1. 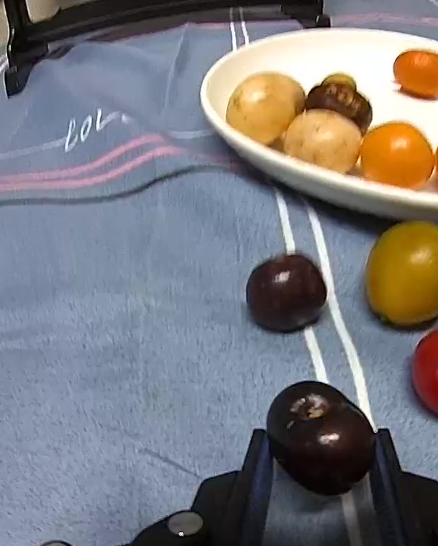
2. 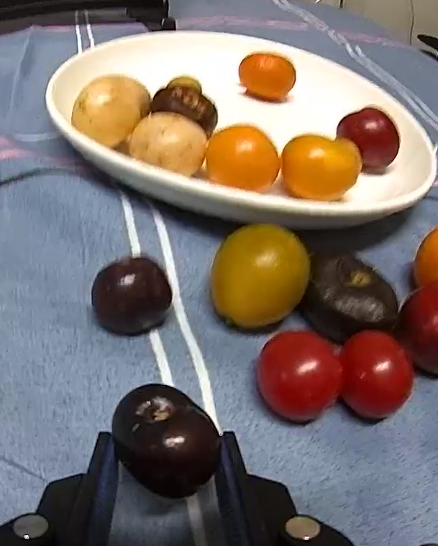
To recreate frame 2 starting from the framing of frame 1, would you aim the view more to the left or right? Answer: right
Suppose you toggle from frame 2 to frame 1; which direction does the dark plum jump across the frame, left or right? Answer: right
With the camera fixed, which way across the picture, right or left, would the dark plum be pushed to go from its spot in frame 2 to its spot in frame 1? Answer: right
